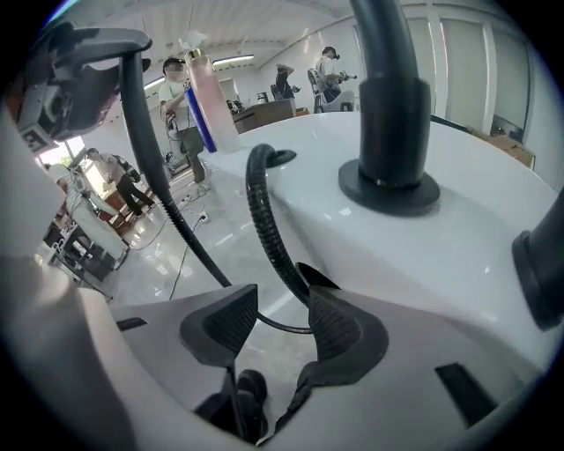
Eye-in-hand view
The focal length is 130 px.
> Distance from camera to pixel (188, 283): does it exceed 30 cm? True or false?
true
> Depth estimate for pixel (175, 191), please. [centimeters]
approximately 223.1 cm
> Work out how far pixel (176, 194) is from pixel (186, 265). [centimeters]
approximately 196.4 cm
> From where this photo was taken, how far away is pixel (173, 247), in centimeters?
approximately 100.2 cm
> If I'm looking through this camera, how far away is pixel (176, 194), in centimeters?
approximately 207.7 cm
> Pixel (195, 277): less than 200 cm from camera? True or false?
true
